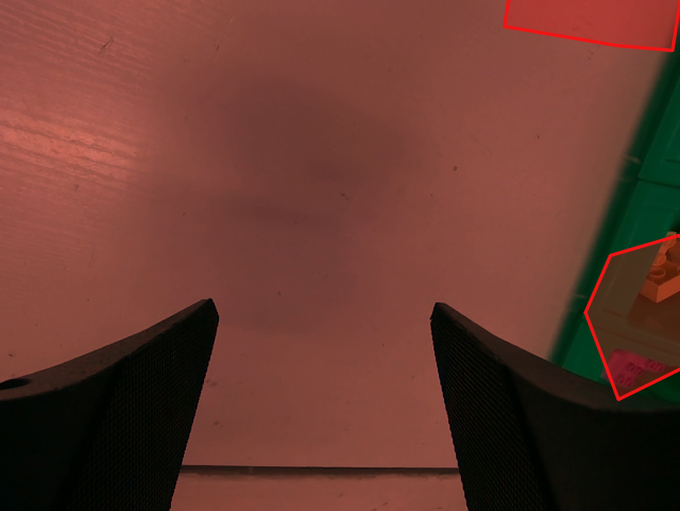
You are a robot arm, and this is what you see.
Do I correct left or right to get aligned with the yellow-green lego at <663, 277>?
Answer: right
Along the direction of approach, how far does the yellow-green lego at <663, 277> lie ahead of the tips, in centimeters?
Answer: 13.2 cm
